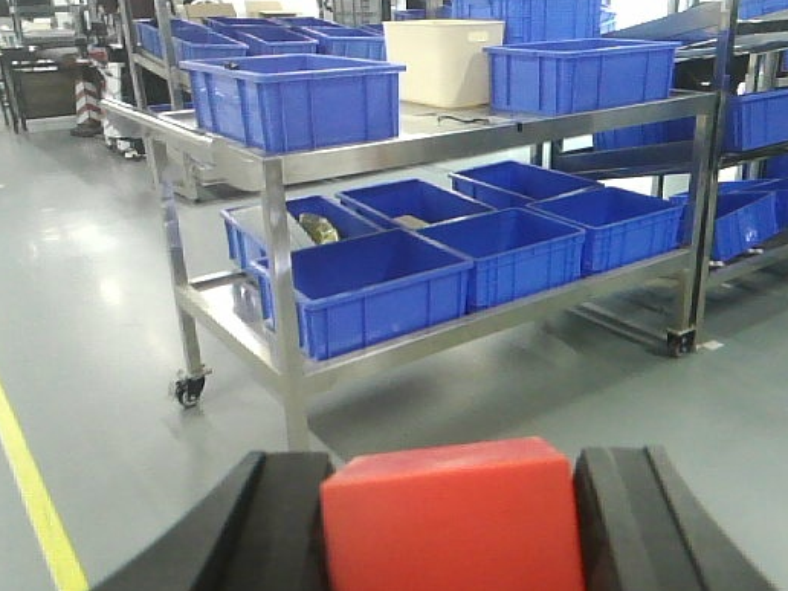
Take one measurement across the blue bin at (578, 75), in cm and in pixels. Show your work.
Real size ≈ 49.4 cm
Endpoints: (492, 83), (673, 68)
Size in the image = √((673 − 492)² + (83 − 68)²) = 182 px
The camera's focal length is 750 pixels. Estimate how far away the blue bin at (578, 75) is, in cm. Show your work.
Distance = focal length × real size / size in the image = 750 × 49.4 / 182 = 203.6 cm
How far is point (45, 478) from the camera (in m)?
1.985
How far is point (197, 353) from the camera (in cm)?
225.5
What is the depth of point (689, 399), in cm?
230.6
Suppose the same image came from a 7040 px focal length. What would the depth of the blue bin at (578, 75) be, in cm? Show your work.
Distance = focal length × real size / size in the image = 7040 × 49.4 / 182 = 1910.9 cm
